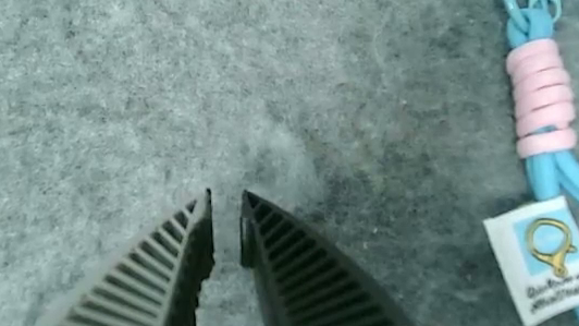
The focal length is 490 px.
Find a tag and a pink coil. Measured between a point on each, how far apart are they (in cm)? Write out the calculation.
Tag: pixel (549, 270), depth ≈ 12.5 cm
Pink coil: pixel (544, 96), depth ≈ 12.9 cm
Difference across the image ≈ 4.5 cm
Depth difference = 12.9 - 12.5 = 0.4 cm
Straight-line distance = sqrt(difference across the image^2 + depth difference^2) = sqrt(4.5^2 + 0.4^2) = 4.5 cm
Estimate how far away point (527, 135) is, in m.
0.132
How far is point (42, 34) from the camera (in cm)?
15.4
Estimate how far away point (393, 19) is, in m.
0.146
